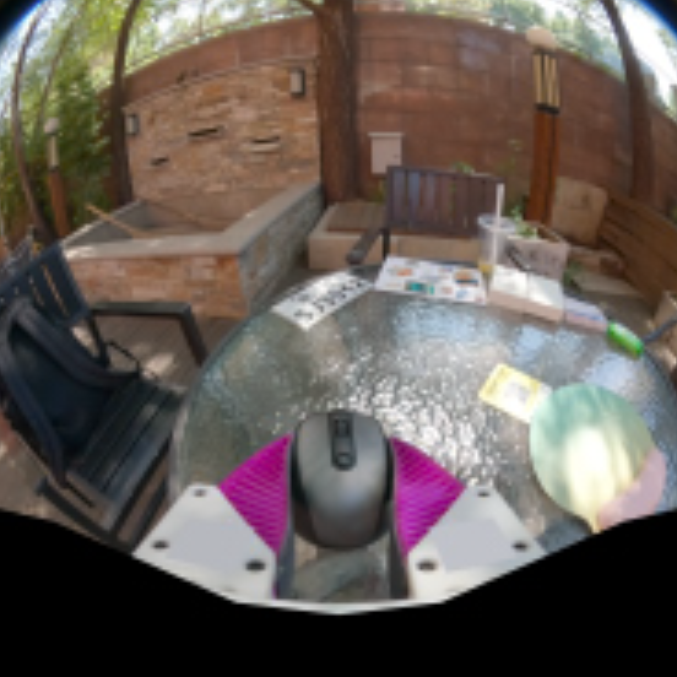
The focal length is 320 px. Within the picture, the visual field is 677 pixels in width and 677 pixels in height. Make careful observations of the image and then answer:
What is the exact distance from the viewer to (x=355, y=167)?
2978 mm

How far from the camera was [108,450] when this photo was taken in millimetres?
618

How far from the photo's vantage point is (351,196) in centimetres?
309.4

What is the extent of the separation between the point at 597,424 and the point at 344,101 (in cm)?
322.1

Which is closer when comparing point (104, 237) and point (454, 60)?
point (454, 60)

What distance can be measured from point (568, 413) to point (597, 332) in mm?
258

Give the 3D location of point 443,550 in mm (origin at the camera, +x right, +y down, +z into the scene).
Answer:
(28, 58, 69)

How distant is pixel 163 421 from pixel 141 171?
156.76 inches

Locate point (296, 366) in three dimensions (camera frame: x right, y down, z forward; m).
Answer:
(-0.056, 0.037, 0.425)

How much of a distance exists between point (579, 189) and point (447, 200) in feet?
9.230

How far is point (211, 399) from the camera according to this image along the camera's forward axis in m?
0.375

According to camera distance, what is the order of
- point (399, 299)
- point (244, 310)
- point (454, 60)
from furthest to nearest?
point (454, 60), point (244, 310), point (399, 299)

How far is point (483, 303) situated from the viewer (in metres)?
0.535

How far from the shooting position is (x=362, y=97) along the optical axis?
2.593 m

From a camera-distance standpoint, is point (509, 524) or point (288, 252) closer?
point (509, 524)

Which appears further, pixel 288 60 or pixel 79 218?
pixel 79 218

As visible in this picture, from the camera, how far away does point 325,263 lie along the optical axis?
2324 millimetres

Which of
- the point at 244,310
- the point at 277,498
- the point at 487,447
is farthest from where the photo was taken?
the point at 244,310

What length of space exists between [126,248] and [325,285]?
1.963 meters

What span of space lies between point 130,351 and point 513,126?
3937 millimetres

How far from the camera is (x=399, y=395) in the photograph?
0.378m

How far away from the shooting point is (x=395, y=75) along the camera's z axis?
238.1 centimetres

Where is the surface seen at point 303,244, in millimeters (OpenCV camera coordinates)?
(-298, -795, 2648)
